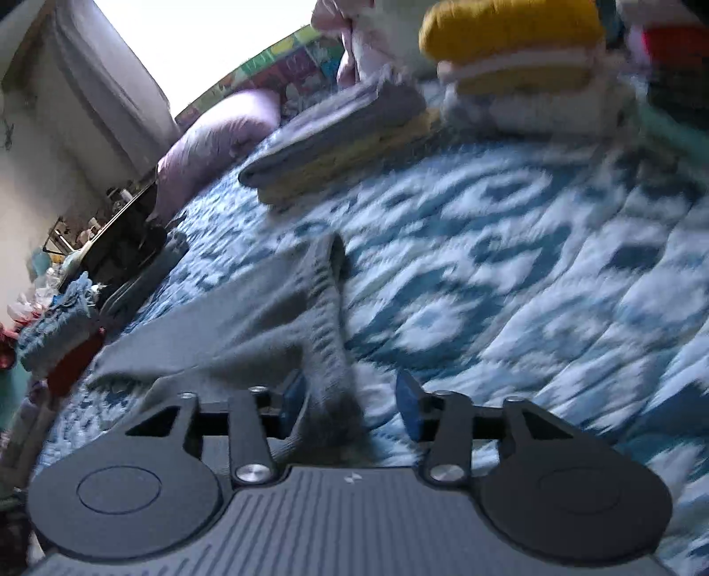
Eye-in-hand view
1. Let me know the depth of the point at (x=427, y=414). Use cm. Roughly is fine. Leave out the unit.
9
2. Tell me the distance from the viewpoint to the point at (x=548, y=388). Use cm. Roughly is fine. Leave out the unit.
12
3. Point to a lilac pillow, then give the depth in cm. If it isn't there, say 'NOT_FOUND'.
(x=213, y=142), 112 cm
